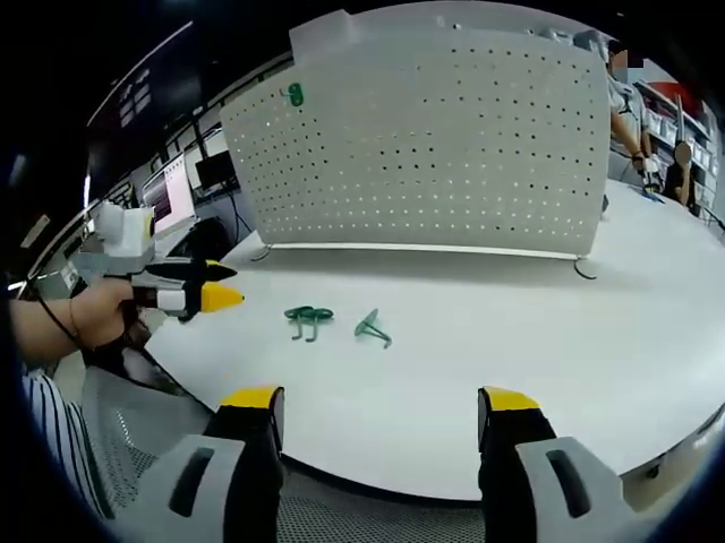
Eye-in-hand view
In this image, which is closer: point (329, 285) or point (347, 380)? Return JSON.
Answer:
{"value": "point (347, 380)"}
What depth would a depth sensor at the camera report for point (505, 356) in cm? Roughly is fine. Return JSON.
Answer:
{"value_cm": 23}
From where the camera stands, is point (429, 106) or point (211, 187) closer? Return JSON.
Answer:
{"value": "point (429, 106)"}
